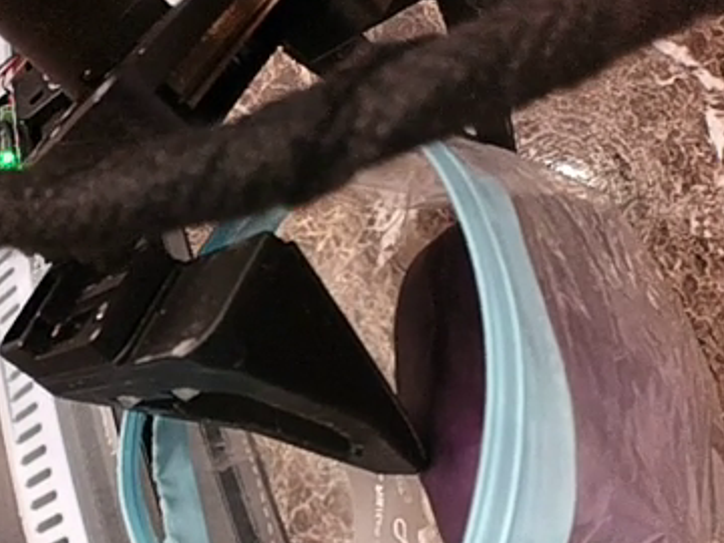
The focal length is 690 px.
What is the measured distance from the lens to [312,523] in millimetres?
228

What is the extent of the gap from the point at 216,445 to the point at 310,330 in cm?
16.8

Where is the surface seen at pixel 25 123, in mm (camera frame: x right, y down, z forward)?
(-189, -87, 353)

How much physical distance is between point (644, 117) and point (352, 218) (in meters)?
0.115

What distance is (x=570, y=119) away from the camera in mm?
242

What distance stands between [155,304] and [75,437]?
8.22 inches

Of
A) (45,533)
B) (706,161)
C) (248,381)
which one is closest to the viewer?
(248,381)

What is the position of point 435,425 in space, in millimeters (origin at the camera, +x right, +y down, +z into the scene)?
(15, 32, 140)

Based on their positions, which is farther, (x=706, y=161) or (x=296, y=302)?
(x=706, y=161)

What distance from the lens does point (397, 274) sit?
247 millimetres

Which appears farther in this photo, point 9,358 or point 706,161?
point 706,161

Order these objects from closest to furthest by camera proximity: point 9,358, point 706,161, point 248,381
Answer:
1. point 248,381
2. point 9,358
3. point 706,161

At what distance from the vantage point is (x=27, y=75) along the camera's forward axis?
0.364 m

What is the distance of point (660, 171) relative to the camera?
0.223 metres

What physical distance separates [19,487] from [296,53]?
25.1 centimetres

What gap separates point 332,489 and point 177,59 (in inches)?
6.89

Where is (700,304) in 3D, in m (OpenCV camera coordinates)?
(0.110, 0.009, 0.205)

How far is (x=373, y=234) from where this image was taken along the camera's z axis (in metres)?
0.256

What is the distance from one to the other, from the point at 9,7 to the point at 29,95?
29.2cm

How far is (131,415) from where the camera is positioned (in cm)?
13.1

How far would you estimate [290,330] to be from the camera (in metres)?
0.096

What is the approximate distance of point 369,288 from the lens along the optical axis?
0.249m

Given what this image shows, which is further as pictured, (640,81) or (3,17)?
(640,81)
